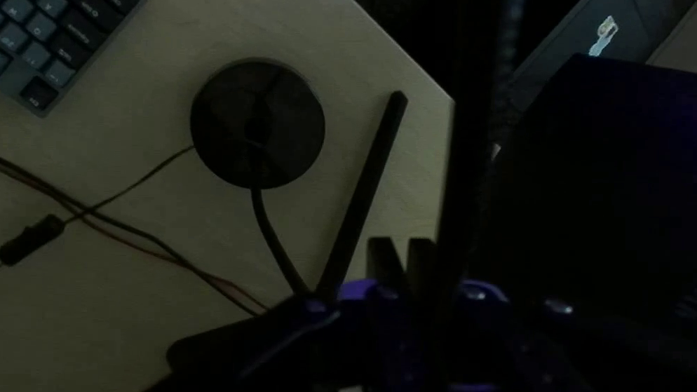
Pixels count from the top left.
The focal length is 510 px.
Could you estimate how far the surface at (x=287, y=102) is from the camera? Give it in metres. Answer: 0.506 m
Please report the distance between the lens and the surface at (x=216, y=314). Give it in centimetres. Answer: 56.4 cm
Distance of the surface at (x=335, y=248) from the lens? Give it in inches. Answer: 23.4 in
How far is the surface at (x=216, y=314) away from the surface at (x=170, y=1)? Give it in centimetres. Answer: 32.6 cm
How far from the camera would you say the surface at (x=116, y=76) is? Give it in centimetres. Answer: 43.7 cm
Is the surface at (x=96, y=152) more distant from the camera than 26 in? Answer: no
